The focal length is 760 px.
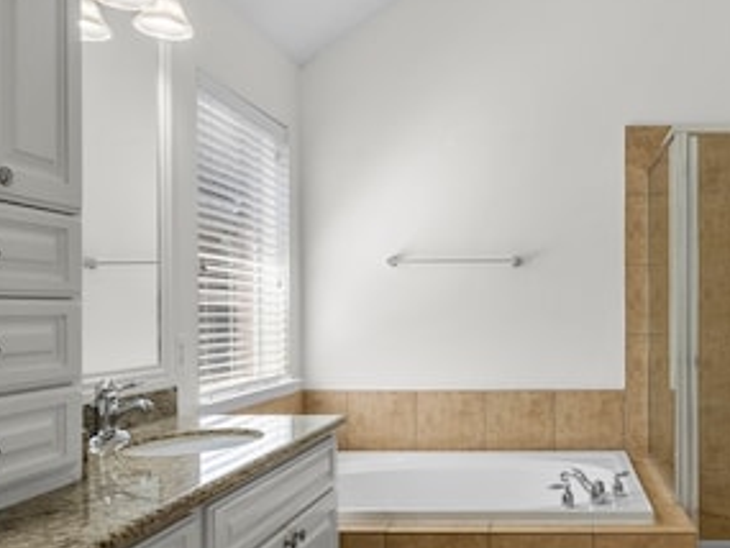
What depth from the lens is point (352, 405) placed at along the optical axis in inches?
138

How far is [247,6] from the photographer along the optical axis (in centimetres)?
307

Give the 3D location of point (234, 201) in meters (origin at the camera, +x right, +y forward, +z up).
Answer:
(-0.46, 3.13, 0.27)

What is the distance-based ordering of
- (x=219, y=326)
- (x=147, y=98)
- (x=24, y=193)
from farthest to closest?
(x=219, y=326) → (x=147, y=98) → (x=24, y=193)

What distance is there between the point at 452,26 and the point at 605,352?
5.34ft

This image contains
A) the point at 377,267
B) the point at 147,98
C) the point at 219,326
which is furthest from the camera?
the point at 377,267

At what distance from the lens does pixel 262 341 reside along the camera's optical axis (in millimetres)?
3320

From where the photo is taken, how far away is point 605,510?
2225 millimetres

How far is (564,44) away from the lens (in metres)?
3.37

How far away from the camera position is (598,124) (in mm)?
3313

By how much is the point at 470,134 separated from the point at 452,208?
345mm

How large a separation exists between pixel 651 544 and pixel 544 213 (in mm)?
1661

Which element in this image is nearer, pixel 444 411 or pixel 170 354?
pixel 170 354

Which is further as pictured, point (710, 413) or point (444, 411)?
point (444, 411)

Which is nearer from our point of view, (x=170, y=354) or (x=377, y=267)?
(x=170, y=354)

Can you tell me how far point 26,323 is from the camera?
1375 mm

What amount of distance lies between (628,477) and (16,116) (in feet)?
7.44

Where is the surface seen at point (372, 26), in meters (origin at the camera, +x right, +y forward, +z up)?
(0.07, 3.60, 1.11)

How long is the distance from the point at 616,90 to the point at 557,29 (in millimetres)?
384

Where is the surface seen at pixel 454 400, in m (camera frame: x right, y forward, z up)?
(0.42, 3.38, -0.58)

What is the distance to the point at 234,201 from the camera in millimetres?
3128

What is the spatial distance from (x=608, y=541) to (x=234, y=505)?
1.13 metres

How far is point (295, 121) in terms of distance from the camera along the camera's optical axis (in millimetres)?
3637
